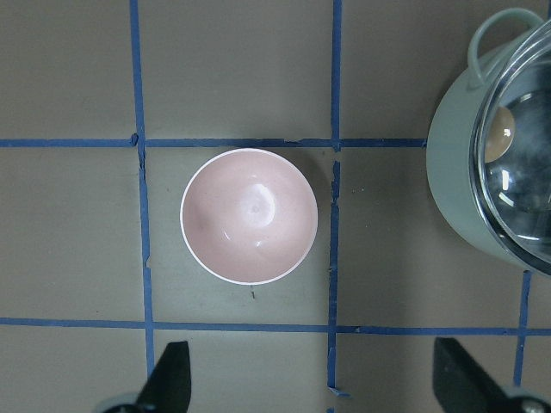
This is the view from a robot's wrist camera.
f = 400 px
lateral move to align with the lid - Right 22.4 centimetres
distance camera to the lid - 40.1 centimetres
